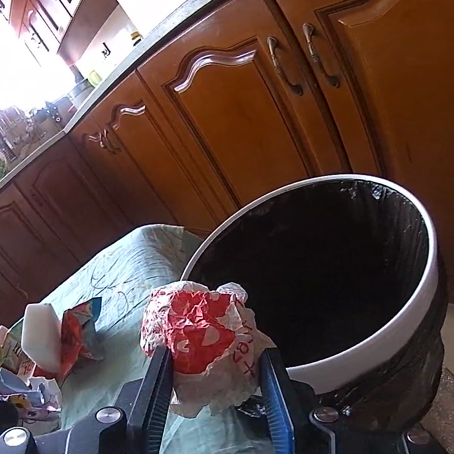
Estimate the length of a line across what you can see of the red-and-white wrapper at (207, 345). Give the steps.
Real size: about 5.8 cm
Edges: (177, 282), (235, 404)
Apparent size = sqrt((235 - 177)^2 + (404 - 282)^2) = 135 px
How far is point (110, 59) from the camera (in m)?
1.562
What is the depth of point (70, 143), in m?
1.389
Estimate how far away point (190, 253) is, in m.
0.508
